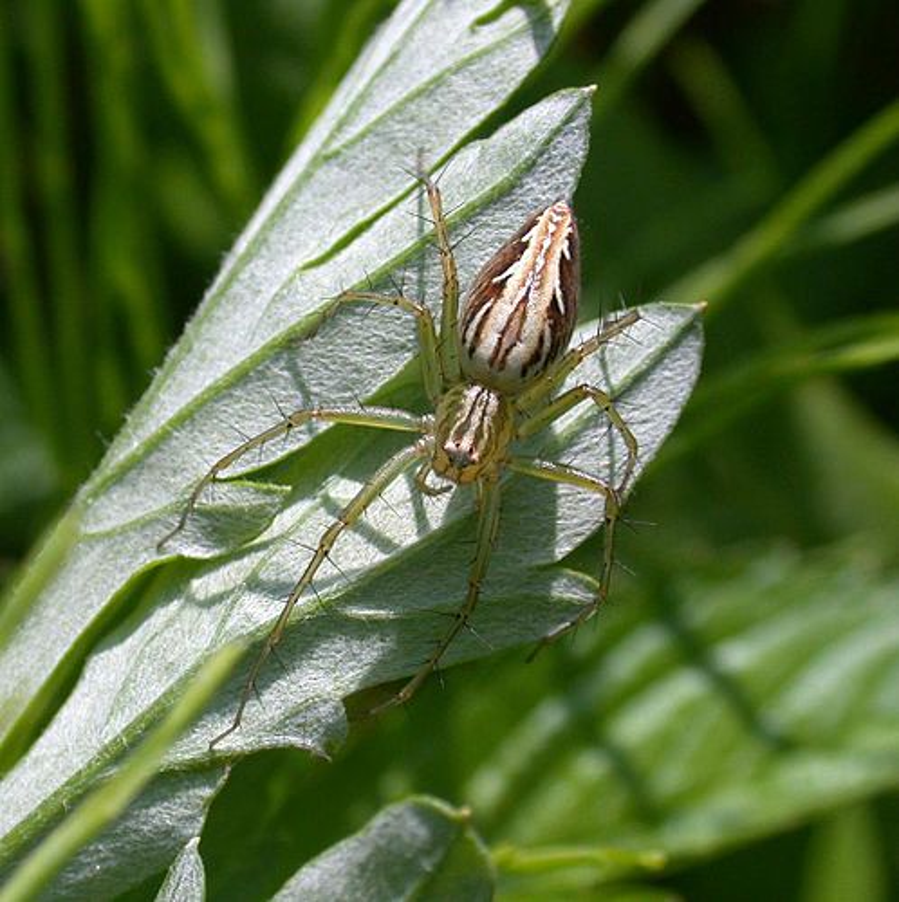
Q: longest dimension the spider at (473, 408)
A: My estimate is 2.1 cm.
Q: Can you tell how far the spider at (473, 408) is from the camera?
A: That's 7.8 cm.
